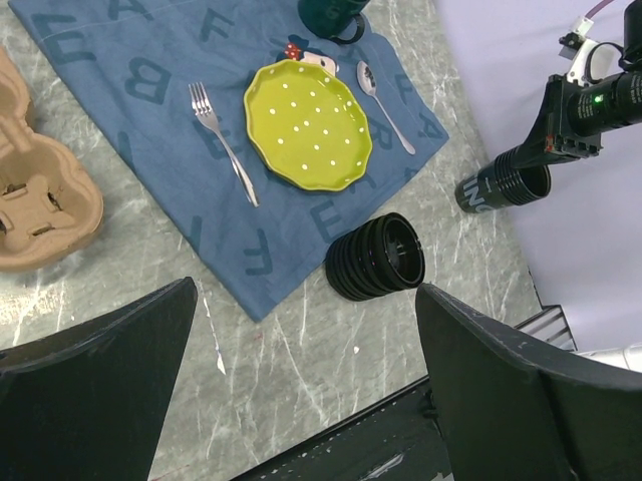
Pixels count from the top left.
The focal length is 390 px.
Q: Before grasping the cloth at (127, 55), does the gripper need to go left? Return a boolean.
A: True
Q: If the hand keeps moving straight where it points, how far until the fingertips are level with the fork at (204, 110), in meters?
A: Approx. 0.350 m.
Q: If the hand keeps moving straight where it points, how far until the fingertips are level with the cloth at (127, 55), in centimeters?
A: Approx. 36.9 cm.
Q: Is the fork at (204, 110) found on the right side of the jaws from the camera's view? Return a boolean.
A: False
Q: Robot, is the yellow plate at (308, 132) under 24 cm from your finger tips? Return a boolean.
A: False
